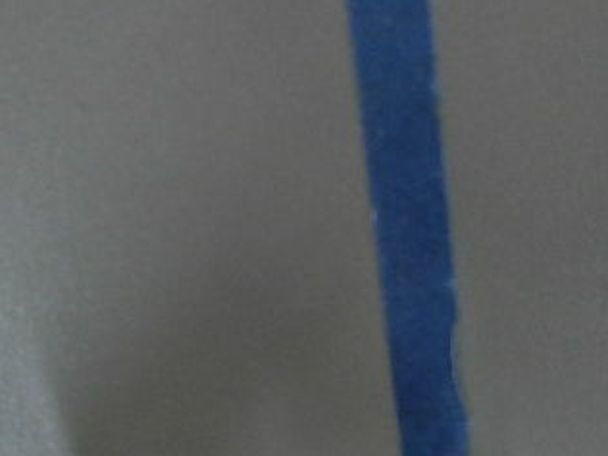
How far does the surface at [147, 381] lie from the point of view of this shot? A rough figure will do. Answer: Roughly 15 cm.
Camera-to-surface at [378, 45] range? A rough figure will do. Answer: I'd estimate 13 cm.
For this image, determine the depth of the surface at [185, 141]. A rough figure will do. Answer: It's 13 cm away.
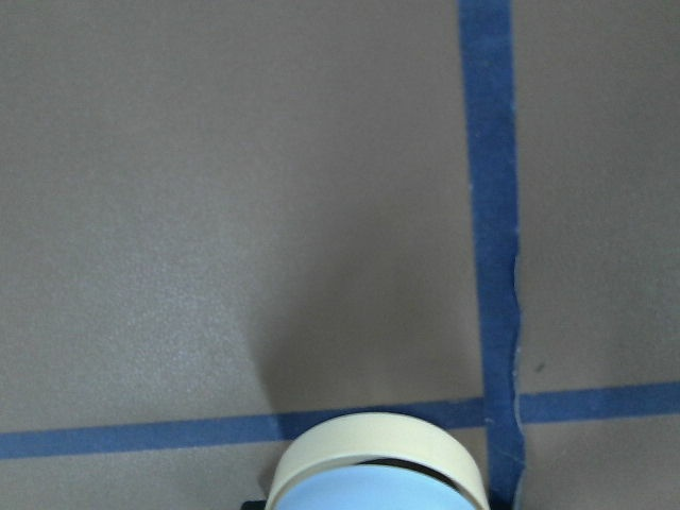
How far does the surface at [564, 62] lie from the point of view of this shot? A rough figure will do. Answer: Roughly 11 cm.
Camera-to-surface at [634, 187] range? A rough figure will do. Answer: I'd estimate 12 cm.
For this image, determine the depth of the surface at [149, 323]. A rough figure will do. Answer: It's 15 cm away.
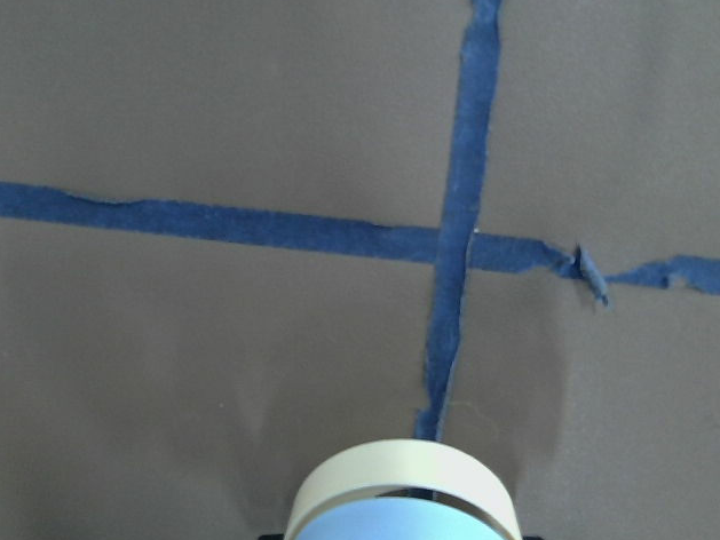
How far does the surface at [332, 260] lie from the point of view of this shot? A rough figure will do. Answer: Roughly 15 cm.
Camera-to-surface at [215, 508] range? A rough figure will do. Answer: I'd estimate 16 cm.
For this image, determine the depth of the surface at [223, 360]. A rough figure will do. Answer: It's 16 cm away.
